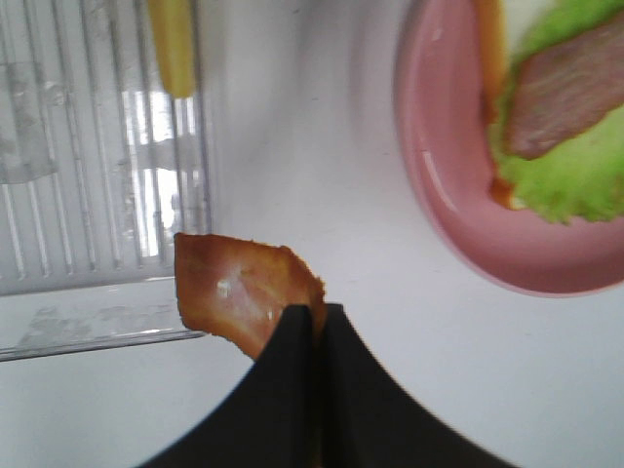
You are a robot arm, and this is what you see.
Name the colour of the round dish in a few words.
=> Pink
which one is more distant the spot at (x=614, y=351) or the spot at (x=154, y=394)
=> The spot at (x=614, y=351).
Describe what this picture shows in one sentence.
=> A dark gripper holds a thin orange-brown piece over a white surface, with a wire rack at the left and a pink dish holding bread, lettuce and a brownish piece at the upper right.
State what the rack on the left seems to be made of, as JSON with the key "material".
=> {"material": "metal"}
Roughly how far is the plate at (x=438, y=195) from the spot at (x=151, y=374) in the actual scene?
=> 7.1 in.
